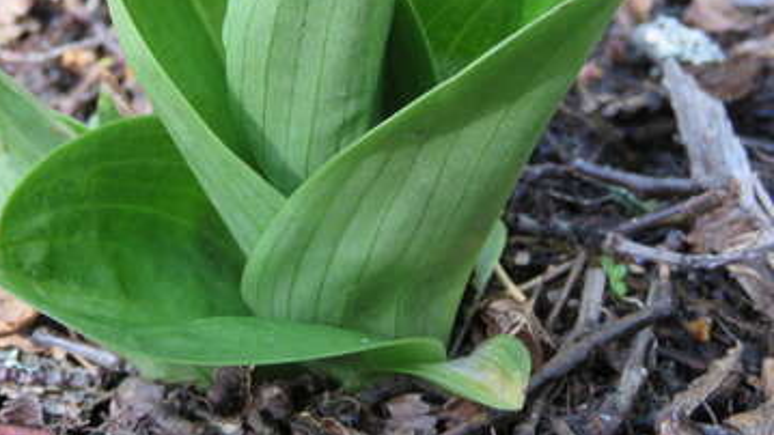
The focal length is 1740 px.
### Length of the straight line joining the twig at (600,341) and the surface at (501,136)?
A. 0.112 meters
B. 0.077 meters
B.

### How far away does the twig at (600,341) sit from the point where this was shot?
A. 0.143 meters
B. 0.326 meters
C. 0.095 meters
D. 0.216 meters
B.

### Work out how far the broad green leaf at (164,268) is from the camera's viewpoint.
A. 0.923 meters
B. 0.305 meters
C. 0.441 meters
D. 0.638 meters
B.

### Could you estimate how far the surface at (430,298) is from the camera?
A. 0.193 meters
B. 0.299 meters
B.

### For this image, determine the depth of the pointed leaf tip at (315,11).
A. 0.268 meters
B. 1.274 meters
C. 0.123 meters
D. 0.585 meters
A.

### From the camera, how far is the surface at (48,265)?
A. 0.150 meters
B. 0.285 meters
B.

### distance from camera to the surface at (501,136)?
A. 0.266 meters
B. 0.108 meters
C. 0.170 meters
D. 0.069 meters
A.

